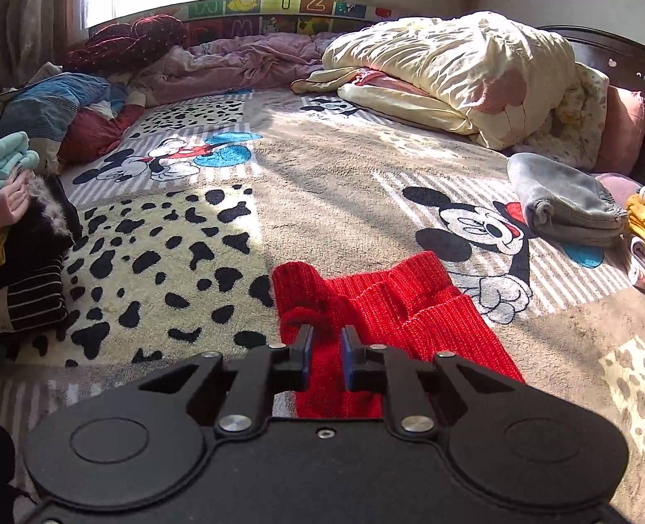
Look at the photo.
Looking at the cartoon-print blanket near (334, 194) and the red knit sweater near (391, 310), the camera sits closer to the red knit sweater.
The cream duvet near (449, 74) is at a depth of 59.7 centimeters.
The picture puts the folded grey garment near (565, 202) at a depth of 34.8 centimeters.
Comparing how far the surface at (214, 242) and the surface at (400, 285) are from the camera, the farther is the surface at (214, 242).
